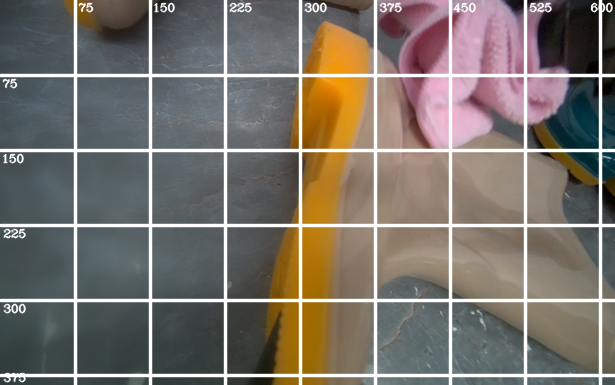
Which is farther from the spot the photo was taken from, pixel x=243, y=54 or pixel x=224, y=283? The farther one is pixel x=243, y=54.
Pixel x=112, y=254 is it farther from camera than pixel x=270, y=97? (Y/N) N
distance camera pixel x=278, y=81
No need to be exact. Estimated at 8 inches.
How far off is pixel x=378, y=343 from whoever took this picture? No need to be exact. About 5 inches from the camera.
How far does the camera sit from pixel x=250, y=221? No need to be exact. It's 6 inches away.
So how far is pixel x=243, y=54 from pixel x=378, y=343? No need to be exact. Around 10 inches, point to point.
